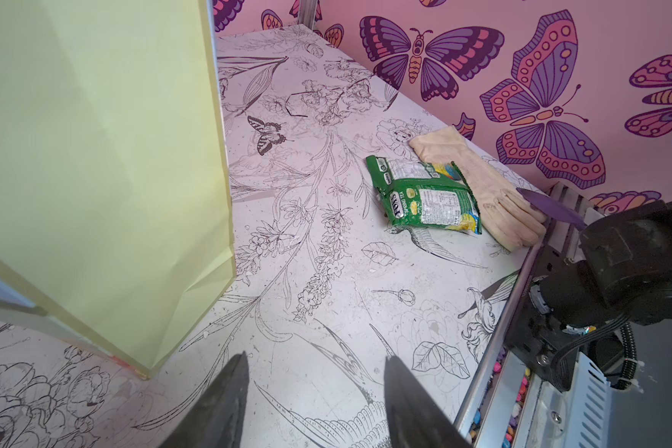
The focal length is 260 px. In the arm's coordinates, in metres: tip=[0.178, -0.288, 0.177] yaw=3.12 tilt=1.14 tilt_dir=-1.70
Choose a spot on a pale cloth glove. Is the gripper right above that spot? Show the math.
Pale cloth glove: pixel (511, 220)
Going straight down, the gripper lands at: (276, 410)
Error right in the picture ≈ 0.351 m
Error up in the picture ≈ 0.238 m
Picture right, in the arm's axes = (cos(yaw), sin(yaw)) = (cos(3.12), sin(3.12)) = (-1.000, 0.022)
Picture up, in the arm's axes = (-sin(yaw), cos(yaw)) = (-0.022, -1.000)
Move = error right × picture right + error up × picture up = 0.351 × (-1.000, 0.022) + 0.238 × (-0.022, -1.000) = (-0.356, -0.230) m
New position = tip + move = (0.178, -0.288) + (-0.356, -0.230) = (-0.178, -0.518) m
Length of the move = √((-0.356)² + (-0.230)²) = 0.424 m
Lined up (within 0.02 m)? 0.424 ≥ 0.02, so no
